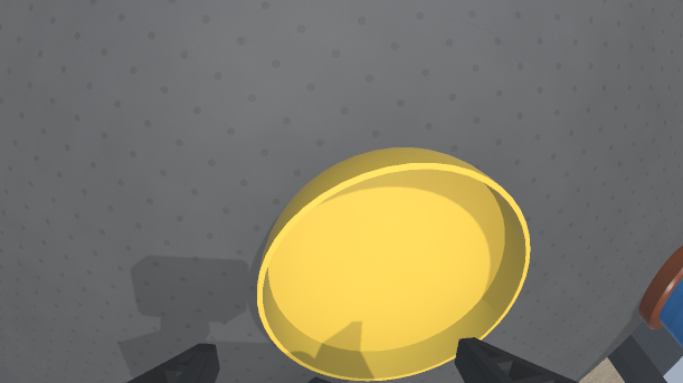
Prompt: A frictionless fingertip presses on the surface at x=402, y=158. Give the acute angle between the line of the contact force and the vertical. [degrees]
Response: 88

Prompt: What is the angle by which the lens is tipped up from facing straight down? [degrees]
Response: 26

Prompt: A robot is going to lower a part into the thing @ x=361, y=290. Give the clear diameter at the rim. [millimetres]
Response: 119

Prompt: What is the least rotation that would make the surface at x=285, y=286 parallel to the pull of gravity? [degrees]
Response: 90

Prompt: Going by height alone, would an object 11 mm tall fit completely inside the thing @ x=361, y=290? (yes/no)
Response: yes

